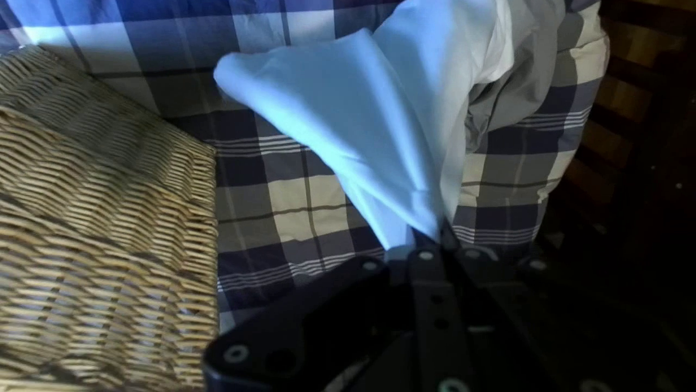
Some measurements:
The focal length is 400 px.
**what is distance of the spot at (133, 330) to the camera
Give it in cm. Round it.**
It's roughly 38 centimeters from the lens.

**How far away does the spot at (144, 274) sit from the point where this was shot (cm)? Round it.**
Roughly 43 centimeters from the viewpoint.

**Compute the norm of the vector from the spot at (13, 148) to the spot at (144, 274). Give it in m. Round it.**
About 0.19 meters, straight-line.

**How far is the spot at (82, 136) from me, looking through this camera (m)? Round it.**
0.51 meters or so.

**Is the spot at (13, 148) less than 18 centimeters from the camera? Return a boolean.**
false

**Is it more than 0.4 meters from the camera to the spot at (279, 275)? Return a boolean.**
true

